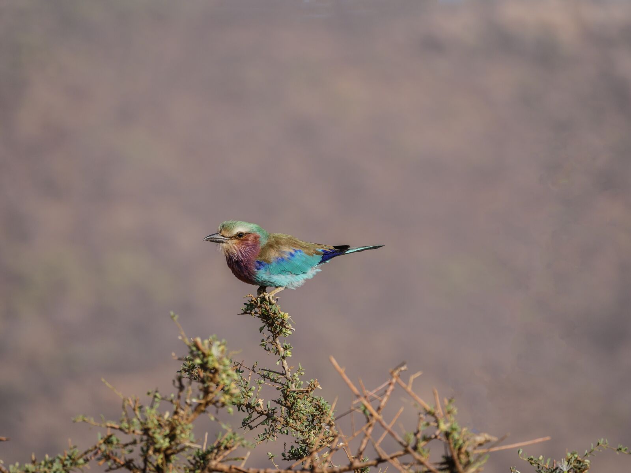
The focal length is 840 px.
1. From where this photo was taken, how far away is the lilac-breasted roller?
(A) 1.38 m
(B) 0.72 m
(A) 1.38 m
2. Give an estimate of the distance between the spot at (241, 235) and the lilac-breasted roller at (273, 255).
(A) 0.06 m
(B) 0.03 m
(A) 0.06 m
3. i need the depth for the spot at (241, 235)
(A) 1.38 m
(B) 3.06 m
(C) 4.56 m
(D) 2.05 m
(A) 1.38 m
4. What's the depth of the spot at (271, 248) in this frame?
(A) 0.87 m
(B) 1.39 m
(B) 1.39 m
